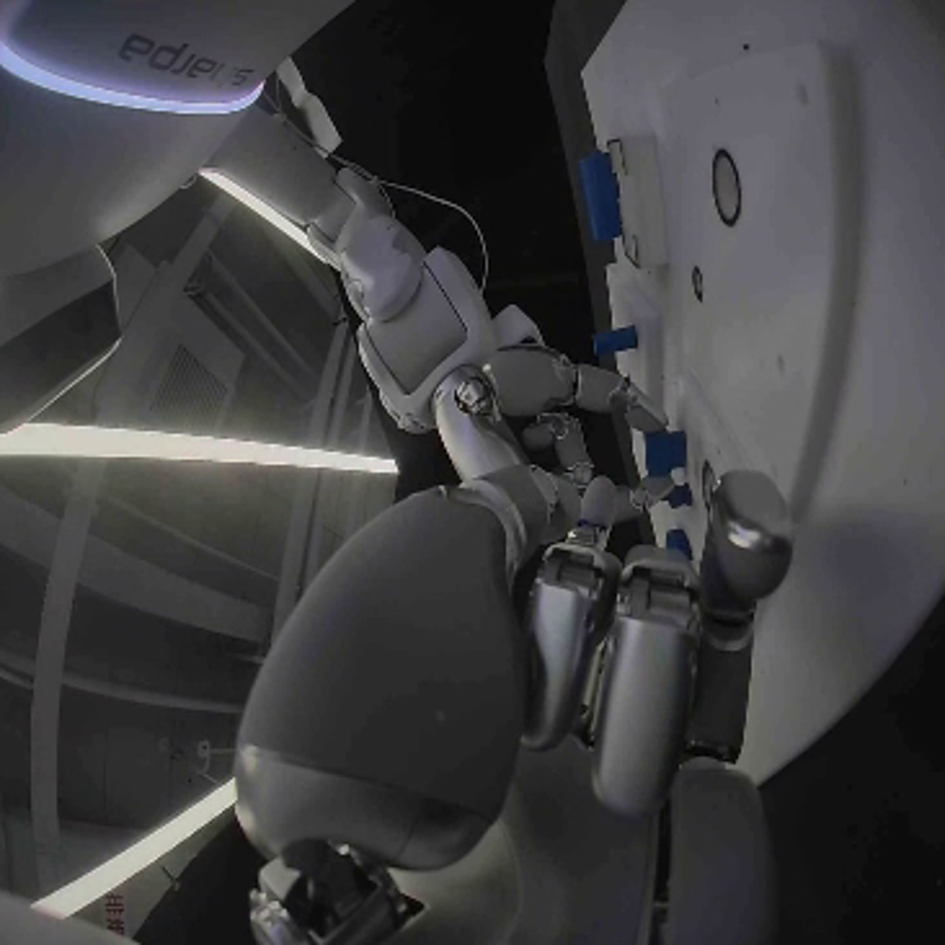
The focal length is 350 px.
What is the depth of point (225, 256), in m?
2.183
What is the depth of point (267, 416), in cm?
275.7
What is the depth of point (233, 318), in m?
2.368
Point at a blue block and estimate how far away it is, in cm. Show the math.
Position in the image: (600, 189)
Edges: (593, 153), (611, 239)
Size in the image = √((611 − 593)² + (239 − 153)²) = 88 px
True size ≈ 5.4 cm
Depth = focal length × true size ÷ size in the image = 350 × 5.4 ÷ 88 = 21.5 cm
